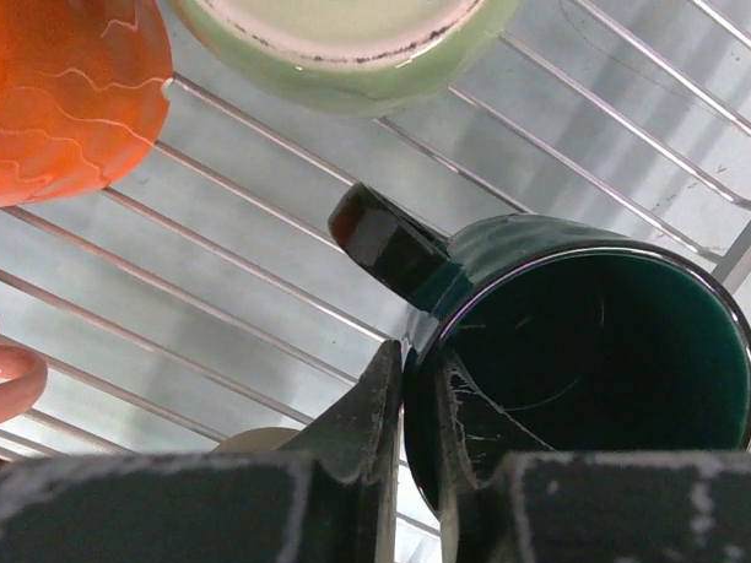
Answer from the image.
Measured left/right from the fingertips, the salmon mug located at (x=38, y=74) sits 3 in to the left.
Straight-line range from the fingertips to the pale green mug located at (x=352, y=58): 3 in.
